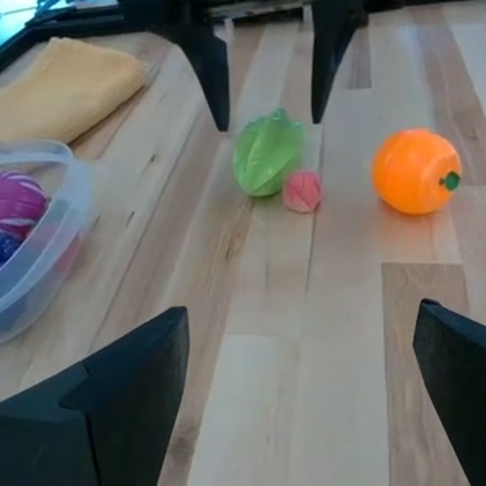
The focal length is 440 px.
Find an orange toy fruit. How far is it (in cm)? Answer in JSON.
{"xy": [417, 162], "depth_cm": 27.0}
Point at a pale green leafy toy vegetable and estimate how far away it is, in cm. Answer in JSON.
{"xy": [267, 154], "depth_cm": 31.7}
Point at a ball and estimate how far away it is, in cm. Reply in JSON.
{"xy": [6, 200], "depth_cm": 29.1}
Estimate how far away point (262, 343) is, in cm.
24.6
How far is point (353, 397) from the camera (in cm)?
21.7
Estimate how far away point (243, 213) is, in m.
0.326
